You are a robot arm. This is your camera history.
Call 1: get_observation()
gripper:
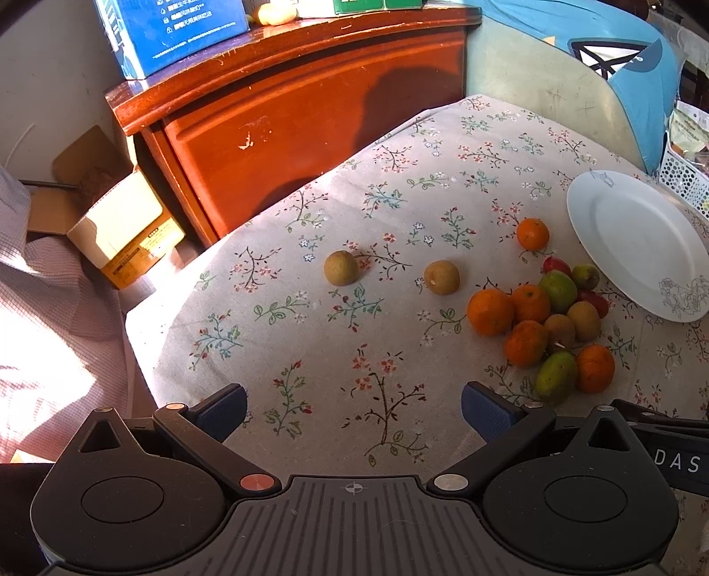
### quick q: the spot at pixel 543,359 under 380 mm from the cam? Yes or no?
yes

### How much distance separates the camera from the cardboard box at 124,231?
339 mm

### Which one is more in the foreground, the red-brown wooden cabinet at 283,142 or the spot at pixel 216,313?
the spot at pixel 216,313

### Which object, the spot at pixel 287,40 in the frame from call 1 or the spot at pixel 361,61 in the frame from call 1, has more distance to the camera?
the spot at pixel 361,61 in the frame from call 1

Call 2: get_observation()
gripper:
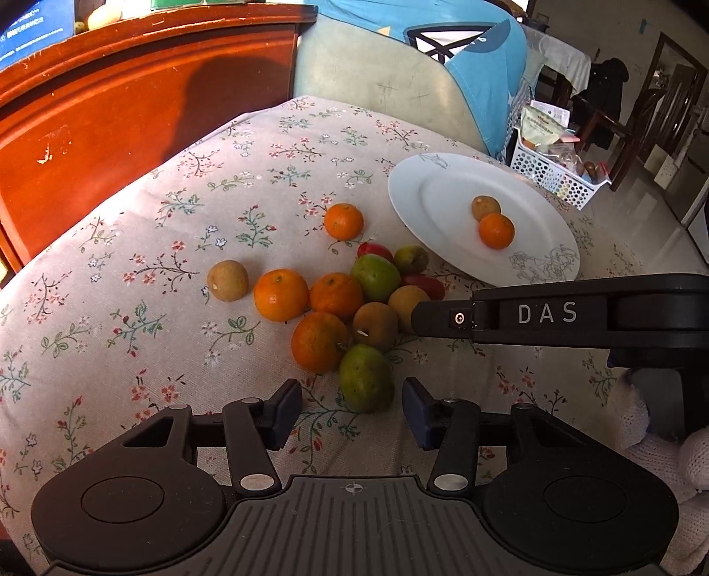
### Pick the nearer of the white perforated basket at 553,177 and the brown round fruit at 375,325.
the brown round fruit

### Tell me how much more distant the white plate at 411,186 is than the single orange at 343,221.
60 mm

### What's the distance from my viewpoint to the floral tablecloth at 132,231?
228 mm

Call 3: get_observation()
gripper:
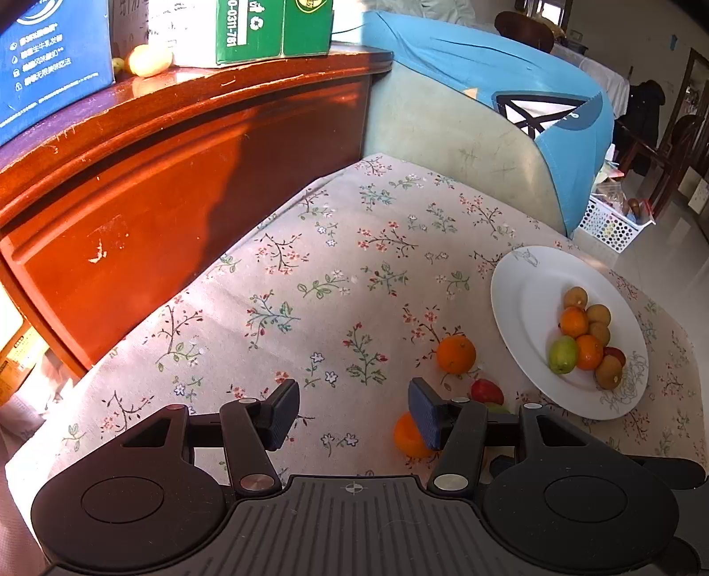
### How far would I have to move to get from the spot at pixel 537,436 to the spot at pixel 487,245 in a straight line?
308 mm

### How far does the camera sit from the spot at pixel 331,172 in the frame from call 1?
350 mm

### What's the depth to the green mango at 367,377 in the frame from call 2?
161 mm

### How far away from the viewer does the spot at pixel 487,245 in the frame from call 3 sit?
347 mm

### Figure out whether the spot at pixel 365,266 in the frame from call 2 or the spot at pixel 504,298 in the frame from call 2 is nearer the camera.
the spot at pixel 504,298 in the frame from call 2

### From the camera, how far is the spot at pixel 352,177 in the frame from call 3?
401 mm

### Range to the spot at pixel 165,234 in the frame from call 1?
409 mm

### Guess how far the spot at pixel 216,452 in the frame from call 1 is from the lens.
71 mm

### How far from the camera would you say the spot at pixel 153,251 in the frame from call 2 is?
217 mm

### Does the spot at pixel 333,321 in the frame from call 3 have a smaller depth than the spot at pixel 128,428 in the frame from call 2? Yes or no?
no

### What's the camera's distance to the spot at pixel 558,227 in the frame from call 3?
378 mm

